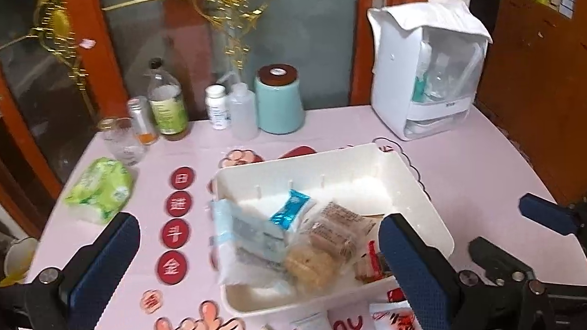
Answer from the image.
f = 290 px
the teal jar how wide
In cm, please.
9.4
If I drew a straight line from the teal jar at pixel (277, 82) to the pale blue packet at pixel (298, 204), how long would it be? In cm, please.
25.8
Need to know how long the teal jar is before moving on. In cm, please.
15.8
